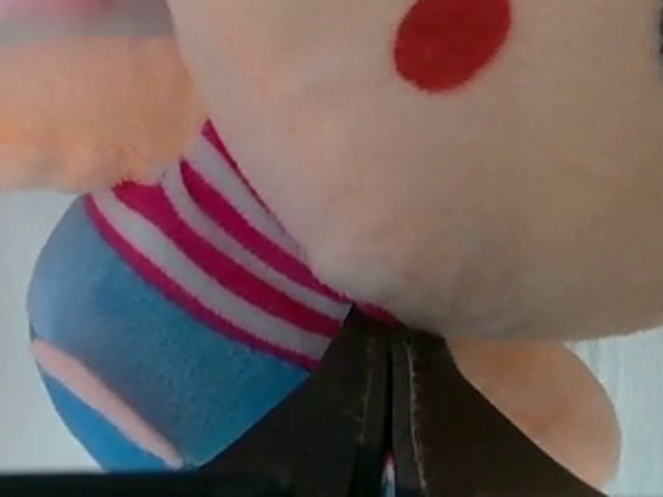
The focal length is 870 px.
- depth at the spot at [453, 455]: 82 millimeters
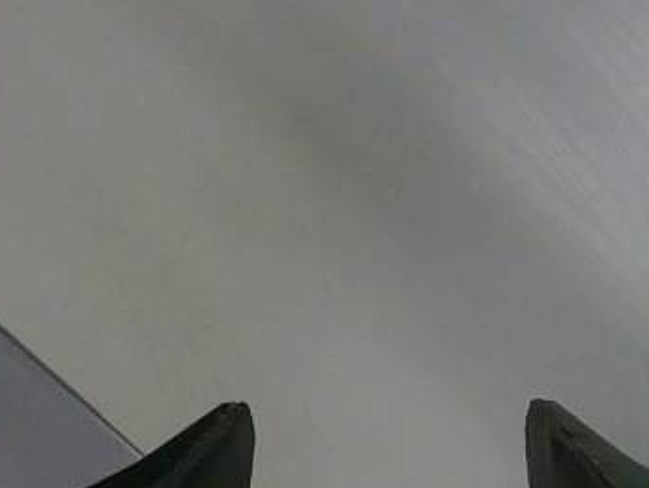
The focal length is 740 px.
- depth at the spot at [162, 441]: 405 millimeters
